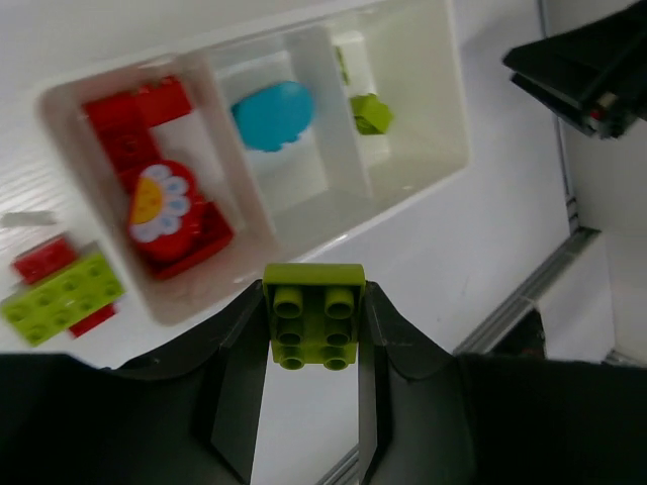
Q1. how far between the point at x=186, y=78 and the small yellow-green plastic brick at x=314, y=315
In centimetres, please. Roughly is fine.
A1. 20 cm

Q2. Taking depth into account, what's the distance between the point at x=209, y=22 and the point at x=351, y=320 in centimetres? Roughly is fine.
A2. 26 cm

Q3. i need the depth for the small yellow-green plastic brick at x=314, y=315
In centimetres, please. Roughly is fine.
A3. 13 cm

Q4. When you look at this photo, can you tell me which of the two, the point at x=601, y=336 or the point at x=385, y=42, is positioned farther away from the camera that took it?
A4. the point at x=601, y=336

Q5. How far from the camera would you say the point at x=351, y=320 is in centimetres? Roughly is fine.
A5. 13 cm

